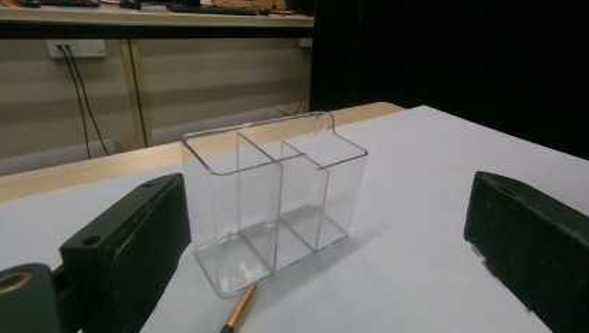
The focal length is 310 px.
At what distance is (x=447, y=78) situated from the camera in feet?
4.168

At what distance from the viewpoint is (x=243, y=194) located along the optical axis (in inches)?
7.02

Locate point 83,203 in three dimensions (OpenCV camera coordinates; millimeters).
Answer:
(-197, 34, 287)

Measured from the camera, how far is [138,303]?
68mm

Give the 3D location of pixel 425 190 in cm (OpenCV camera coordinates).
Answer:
(15.5, 2.9, 36.4)

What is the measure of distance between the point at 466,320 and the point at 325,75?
1.390 meters

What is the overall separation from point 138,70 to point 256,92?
64.9cm

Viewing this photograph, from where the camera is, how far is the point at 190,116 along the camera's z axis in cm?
156.9

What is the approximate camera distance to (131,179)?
326 mm

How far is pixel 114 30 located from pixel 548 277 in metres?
1.078

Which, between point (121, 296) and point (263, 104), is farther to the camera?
point (263, 104)

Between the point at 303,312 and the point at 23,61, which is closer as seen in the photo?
the point at 303,312

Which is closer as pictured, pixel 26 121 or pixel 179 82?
pixel 26 121

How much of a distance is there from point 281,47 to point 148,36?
0.949 metres

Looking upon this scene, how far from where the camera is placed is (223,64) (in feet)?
5.134

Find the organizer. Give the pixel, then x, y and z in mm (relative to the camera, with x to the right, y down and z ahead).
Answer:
(276, 201), at (-12, 23, 198)

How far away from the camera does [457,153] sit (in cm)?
46.3

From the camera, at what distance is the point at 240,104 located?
68.46 inches
